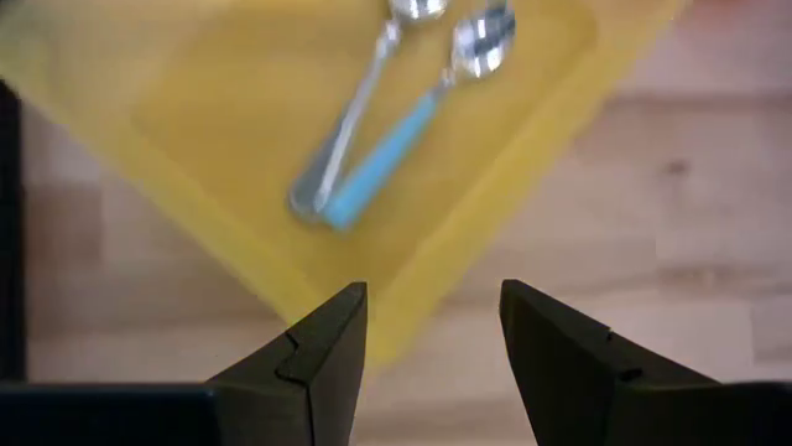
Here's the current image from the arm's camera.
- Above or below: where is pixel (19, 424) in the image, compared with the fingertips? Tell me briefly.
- In the image, pixel (19, 424) is below the fingertips.
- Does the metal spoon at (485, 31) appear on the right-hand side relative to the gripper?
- Yes.
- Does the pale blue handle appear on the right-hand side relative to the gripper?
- No.
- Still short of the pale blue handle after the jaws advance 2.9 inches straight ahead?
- Yes.
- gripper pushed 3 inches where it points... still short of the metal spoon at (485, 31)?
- Yes.
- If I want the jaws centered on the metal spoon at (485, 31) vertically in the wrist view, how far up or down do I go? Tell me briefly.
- Approximately 3.2 inches up.
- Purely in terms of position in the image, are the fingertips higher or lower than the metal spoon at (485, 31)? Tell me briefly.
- The fingertips are lower in the image.
